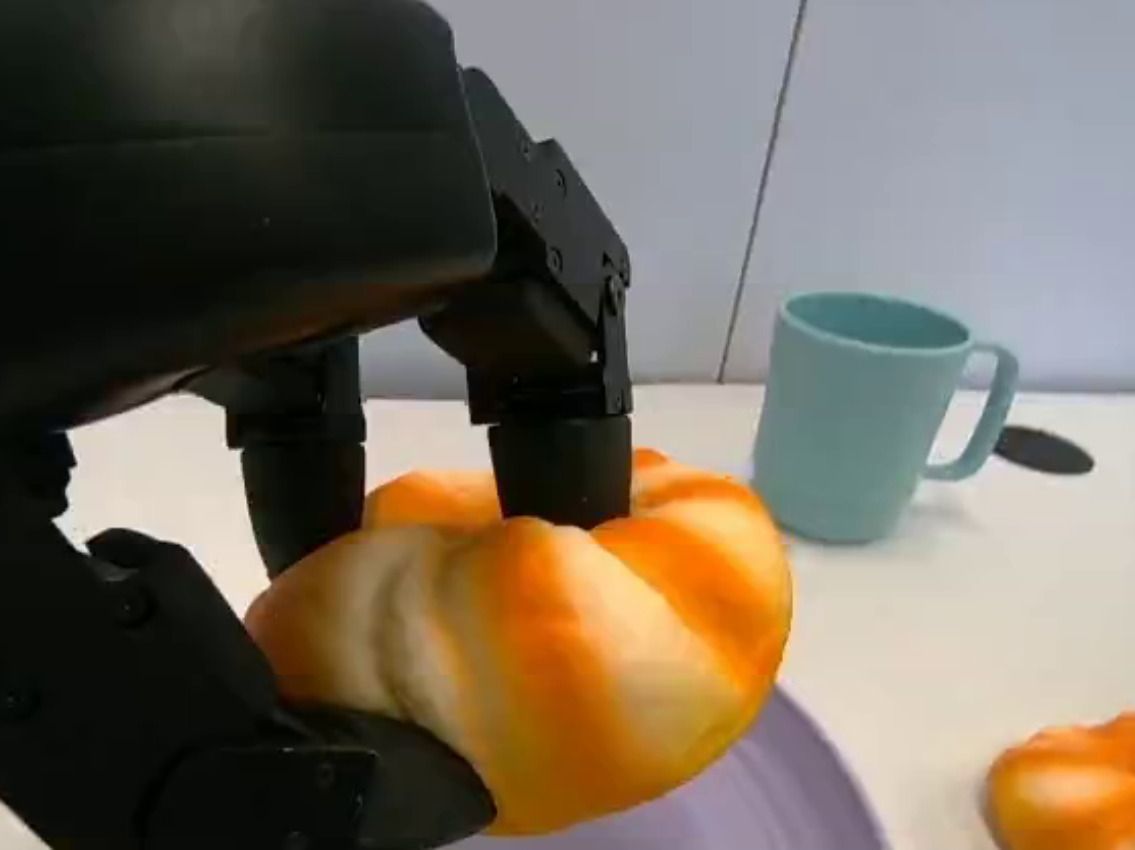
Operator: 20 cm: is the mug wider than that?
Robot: no
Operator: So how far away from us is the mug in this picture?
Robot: 31.8 cm
